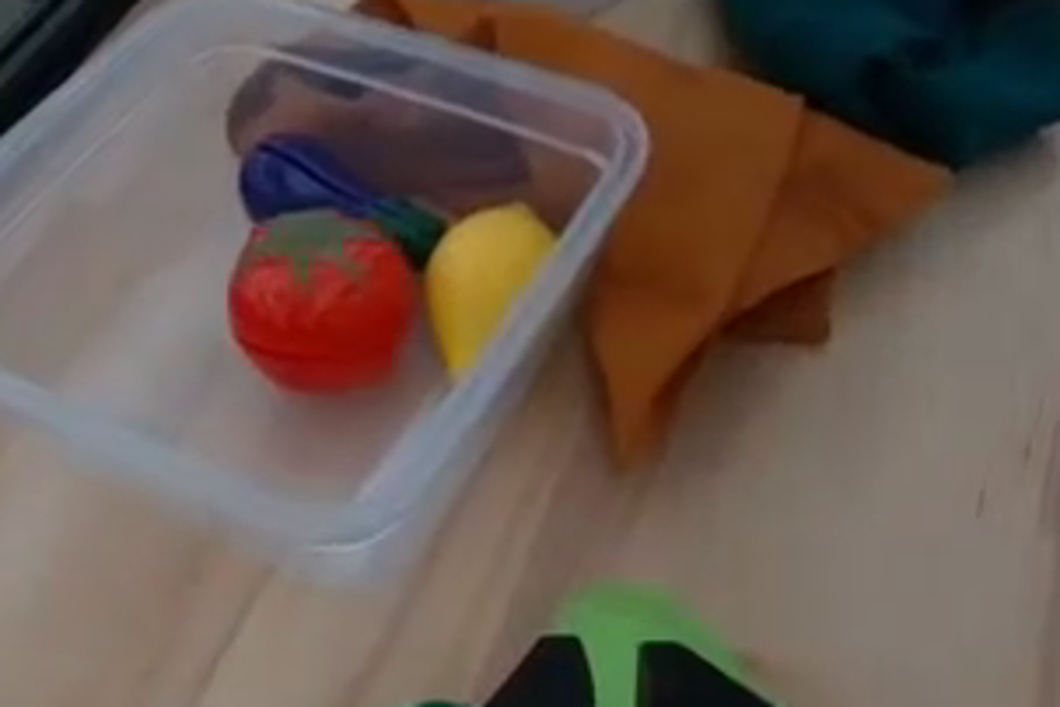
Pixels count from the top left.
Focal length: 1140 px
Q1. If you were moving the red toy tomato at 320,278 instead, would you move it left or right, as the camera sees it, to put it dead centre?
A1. right

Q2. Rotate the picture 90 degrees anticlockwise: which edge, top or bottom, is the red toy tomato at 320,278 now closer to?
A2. bottom

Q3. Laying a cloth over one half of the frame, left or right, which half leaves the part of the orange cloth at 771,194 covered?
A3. right

